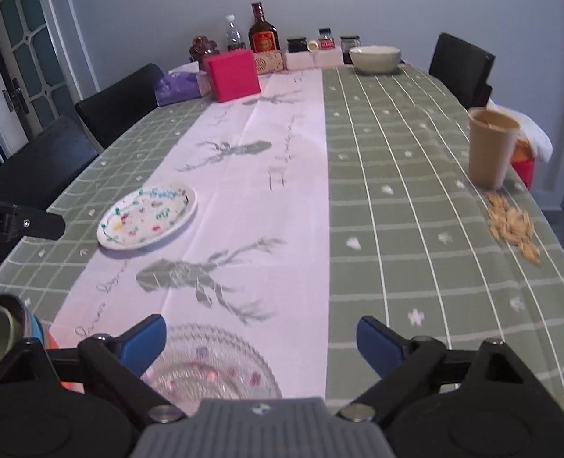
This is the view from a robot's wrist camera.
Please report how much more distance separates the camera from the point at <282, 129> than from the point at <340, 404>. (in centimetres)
38.5 cm.
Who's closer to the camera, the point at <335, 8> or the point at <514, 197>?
The point at <514, 197>.
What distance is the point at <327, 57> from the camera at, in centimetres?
96.1 cm.
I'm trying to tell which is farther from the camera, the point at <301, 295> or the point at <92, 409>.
The point at <301, 295>.
